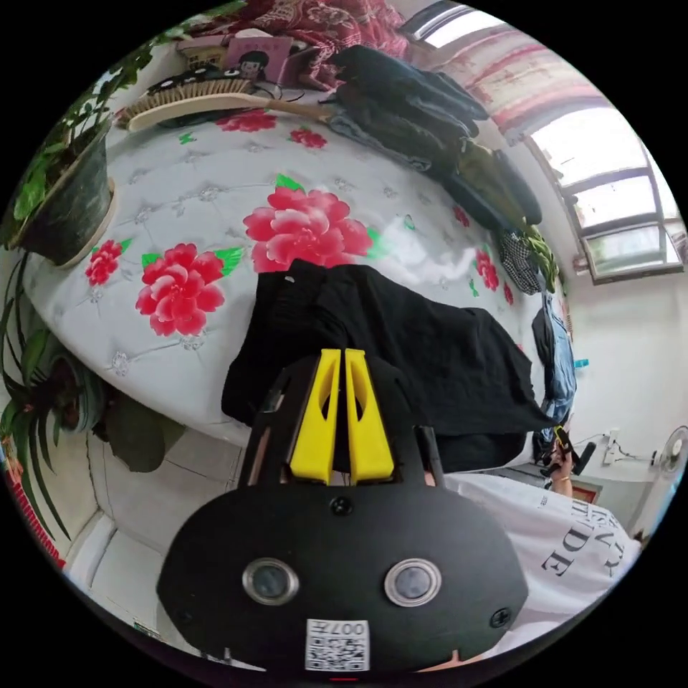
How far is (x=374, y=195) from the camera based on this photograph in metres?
0.374

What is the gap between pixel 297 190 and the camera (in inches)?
11.91

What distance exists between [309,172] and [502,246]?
758 mm

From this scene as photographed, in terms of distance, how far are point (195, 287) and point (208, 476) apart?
4.154 ft

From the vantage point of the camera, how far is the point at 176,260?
225mm

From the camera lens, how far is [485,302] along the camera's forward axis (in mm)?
532

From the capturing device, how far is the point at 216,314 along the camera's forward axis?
0.822 feet

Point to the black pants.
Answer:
[443,357]

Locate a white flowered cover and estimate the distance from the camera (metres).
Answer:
(201, 201), 0.234 metres

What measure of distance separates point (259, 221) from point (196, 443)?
1240 mm

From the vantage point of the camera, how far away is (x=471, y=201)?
0.496m

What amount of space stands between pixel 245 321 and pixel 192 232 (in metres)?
0.180

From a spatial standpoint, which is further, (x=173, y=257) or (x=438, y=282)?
(x=438, y=282)

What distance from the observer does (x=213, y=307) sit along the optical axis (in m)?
0.249

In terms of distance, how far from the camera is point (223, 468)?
0.961 meters

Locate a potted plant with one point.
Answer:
(72, 201)

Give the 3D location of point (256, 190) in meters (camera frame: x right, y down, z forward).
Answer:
(-0.157, -0.283, 0.273)

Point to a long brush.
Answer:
[208, 97]

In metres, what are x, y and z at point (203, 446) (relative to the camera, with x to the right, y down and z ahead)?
(-0.838, 0.576, 0.931)

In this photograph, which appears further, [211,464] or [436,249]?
[211,464]

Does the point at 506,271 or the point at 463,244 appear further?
the point at 506,271
